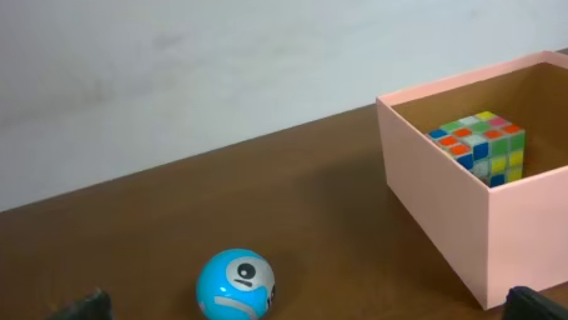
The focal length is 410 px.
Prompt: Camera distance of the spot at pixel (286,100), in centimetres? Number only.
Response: 61.4

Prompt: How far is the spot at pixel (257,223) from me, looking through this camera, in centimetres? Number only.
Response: 43.3

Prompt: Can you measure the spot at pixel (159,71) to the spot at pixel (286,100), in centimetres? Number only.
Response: 18.2

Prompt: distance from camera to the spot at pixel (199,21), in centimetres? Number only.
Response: 54.9

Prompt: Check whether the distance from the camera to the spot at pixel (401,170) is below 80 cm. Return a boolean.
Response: True

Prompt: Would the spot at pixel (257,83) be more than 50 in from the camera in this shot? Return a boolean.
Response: False

